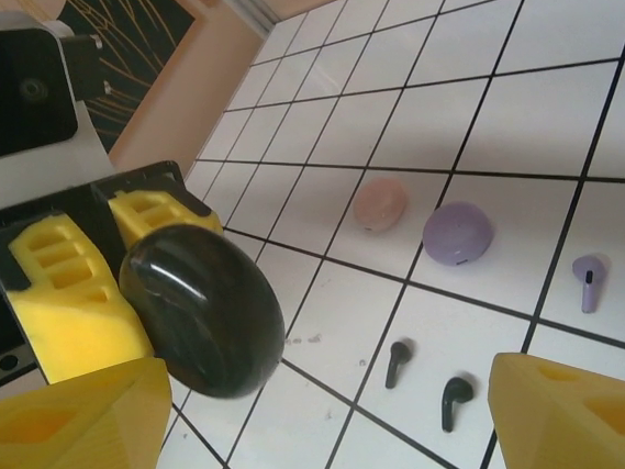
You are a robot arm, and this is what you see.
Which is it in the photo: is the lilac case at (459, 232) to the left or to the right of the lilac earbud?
left

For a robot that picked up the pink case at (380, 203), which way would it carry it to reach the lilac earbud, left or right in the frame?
right

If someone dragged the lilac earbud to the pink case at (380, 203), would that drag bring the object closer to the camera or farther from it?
farther

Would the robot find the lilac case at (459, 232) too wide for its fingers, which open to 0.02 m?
yes

